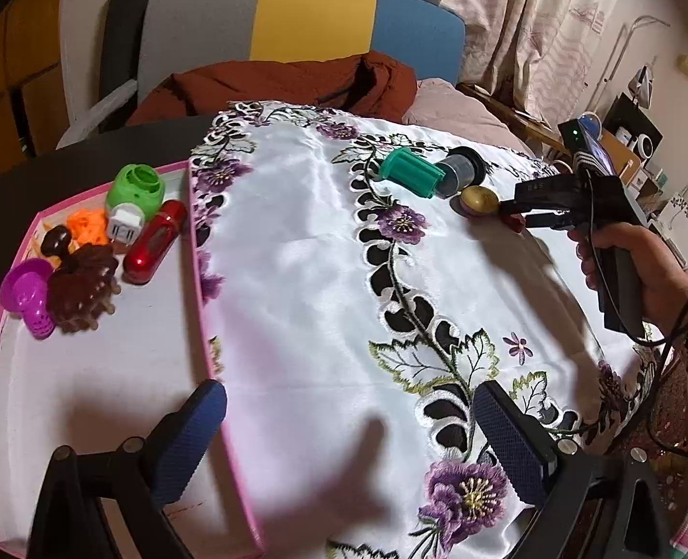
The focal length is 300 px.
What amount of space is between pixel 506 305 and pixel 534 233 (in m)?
0.181

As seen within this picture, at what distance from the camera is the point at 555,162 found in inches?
37.02

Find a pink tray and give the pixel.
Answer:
(197, 266)

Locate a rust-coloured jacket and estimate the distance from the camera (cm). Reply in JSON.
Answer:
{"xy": [275, 85], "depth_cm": 61.3}

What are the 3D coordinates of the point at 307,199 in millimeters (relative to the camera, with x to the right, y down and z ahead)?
(-34, -75, 270)

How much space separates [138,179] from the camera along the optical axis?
184mm

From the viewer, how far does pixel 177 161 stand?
0.934ft

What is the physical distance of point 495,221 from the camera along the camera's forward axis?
0.329 m

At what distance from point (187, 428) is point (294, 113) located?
0.466m

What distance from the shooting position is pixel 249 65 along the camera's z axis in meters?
0.628

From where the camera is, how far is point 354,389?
16.2 centimetres

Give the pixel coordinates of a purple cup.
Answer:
(28, 297)

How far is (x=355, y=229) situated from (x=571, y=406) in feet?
0.790

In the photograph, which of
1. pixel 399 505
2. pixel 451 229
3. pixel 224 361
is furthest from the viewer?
pixel 451 229

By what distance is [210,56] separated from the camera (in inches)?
25.93

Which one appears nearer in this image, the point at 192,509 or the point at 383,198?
the point at 192,509

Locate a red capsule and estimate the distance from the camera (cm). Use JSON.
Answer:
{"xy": [154, 242], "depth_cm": 17.9}

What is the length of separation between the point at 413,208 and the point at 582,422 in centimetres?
25.9

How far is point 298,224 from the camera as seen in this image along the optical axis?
244mm

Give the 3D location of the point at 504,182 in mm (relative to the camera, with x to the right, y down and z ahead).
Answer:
(269, -167, 431)

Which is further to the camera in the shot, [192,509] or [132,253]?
[132,253]
